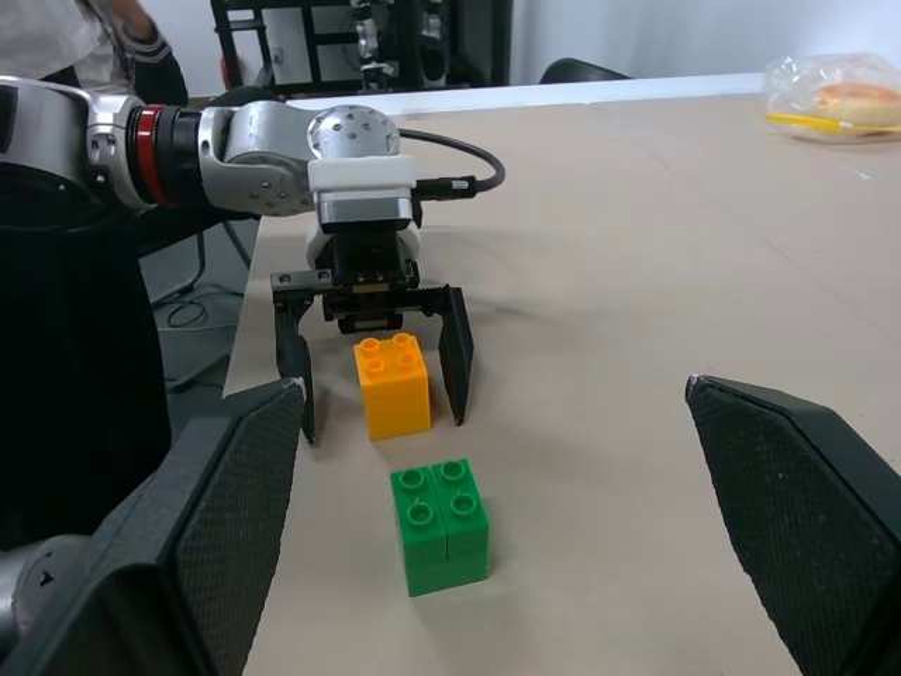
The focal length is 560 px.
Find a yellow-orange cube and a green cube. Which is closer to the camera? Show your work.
Yellow-orange cube: pixel (390, 383), depth ≈ 24.2 cm
Green cube: pixel (441, 524), depth ≈ 18.1 cm
Depths: 18.1 < 24.2
Answer: green cube
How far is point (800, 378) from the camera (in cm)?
29.3
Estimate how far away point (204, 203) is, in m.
0.33
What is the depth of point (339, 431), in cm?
27.2
